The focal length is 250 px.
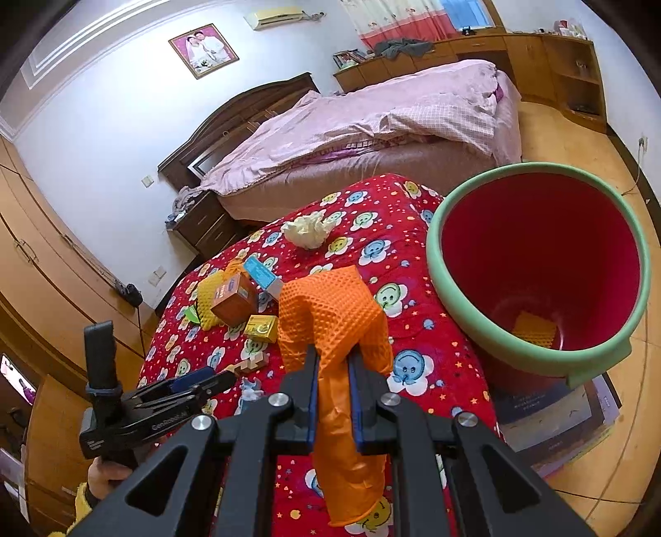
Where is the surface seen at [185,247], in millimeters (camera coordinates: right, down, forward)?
(-1298, -352, 1971)

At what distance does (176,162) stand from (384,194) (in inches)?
85.08

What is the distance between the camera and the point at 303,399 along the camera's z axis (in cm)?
8.0

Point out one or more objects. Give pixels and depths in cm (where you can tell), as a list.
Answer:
- red bin (444, 264): 19.7 cm
- orange foam net (335, 318)

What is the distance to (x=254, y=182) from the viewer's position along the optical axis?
1321 mm

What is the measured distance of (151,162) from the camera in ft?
5.12

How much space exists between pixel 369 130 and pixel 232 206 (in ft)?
4.22

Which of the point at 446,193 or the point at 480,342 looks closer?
the point at 480,342

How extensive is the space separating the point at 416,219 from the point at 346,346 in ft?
0.78

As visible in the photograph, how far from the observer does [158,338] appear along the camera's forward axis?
1.455 ft

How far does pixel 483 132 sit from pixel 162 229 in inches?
89.06

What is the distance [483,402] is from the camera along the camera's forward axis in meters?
0.14

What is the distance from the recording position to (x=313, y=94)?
7.412ft

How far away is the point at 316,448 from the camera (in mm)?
88

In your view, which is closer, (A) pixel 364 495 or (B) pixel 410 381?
(A) pixel 364 495

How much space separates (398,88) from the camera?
3.878 feet

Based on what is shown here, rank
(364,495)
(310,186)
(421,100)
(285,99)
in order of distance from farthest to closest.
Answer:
(285,99) > (310,186) > (421,100) > (364,495)

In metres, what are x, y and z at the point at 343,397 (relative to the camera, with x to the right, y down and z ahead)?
(0.005, 0.043, 0.093)
